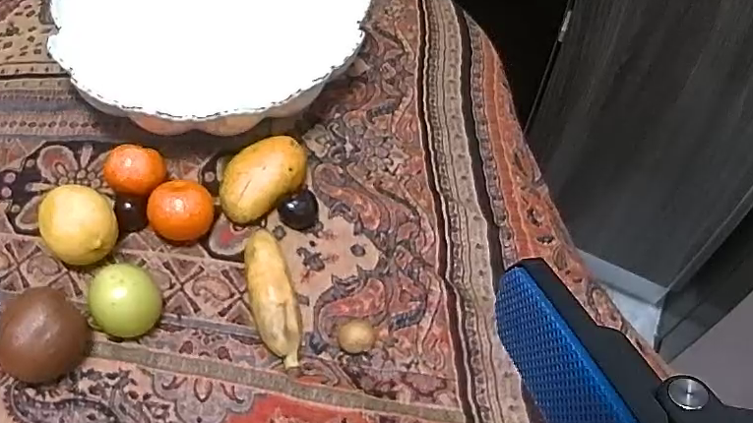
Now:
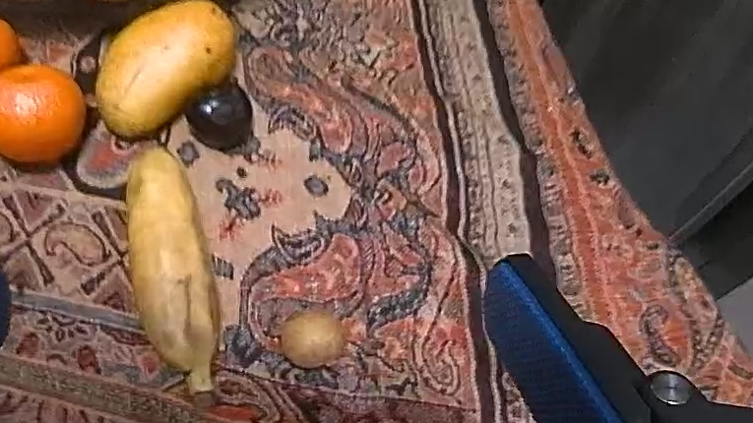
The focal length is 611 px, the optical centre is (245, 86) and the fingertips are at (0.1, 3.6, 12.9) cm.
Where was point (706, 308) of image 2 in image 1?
[614, 321]
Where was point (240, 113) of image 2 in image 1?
[311, 207]
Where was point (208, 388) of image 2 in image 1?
[296, 364]
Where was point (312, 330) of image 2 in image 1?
[356, 331]
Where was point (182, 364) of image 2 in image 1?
[281, 352]
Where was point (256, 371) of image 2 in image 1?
[323, 356]
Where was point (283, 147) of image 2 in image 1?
[338, 227]
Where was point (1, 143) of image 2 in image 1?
[163, 229]
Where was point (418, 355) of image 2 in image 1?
[419, 347]
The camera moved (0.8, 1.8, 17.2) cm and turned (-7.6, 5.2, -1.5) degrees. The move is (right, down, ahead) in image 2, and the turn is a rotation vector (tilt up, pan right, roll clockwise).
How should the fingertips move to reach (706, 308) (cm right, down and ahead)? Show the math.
In image 1: (614, 321)
Lens distortion: too large to triangulate
Estimated depth ≈ 19.8 cm
Right of the camera ≈ 20.3 cm
Down from the camera ≈ 9.8 cm
Offset = (right, down, depth) − fingertips = (20.3, 9.8, 19.8) − (0.1, 3.6, 12.9) = (20.2, 6.2, 6.9) cm
Between the fingers? no
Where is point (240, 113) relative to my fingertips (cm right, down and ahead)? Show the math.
In image 1: (311, 207)
Lens distortion: small
Without the rotation = (311, 207) rotated by (7.6, -5.2, 1.5) degrees = (253, 125)
Parallax in x = 253 − 240 = 13 px
Pixels from centre = 253 − 245 = 8 px
Depth = (focal length × move right − pixels from centre × move ahead) / parallax = (611 × 0.8 − 8 × 17.2) / 13 = (488.8 − 137.6) / 13 = 351.2 / 13 = 27.0 cm
Right of the camera = (x − centre x) × depth / focal length = (240 − 245) × 27.0 / 611 = -0.2 cm
Down from the camera = (y − centre y) × depth / focal length = (113 − 86) × 27.0 / 611 = 1.2 cm
Offset = (right, down, depth) − fingertips = (-0.2, 1.2, 27.0) − (0.1, 3.6, 12.9) = (-0.3, -2.4, 14.1) cm
Between the fingers? no
